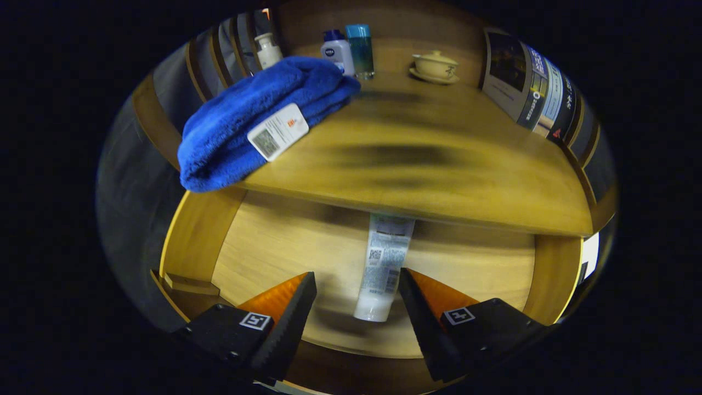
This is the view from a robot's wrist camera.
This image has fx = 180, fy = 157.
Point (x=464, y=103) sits 0.187 m from the camera.
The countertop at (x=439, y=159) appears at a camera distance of 0.122 m.
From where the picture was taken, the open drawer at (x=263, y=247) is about 0.242 m away.
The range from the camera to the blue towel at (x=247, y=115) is 0.096 m.
